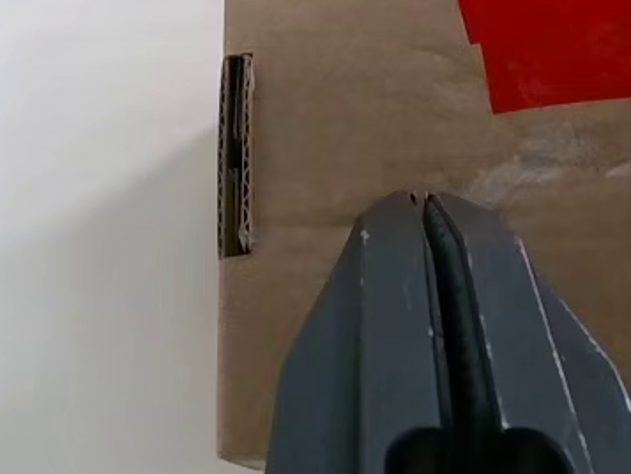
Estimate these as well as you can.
Based on this photo, what's the distance between the surface at 423,331 and the surface at 326,335?
1.0 cm.
Depth estimate for the surface at 387,82, please.
1. 6.3 cm
2. 11.2 cm
2
How long would a straight line from the surface at 221,377 to the surface at 469,112 be?
1. 5.5 cm
2. 3.5 cm
3. 2.2 cm
1
